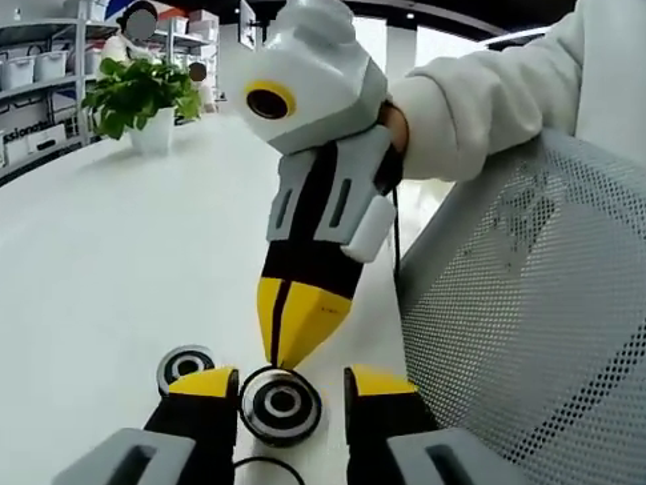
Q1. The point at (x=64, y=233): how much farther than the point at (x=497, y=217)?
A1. 7.7cm

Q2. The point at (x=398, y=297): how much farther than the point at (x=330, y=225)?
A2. 13.9cm

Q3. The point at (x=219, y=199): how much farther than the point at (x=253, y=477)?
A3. 29.6cm

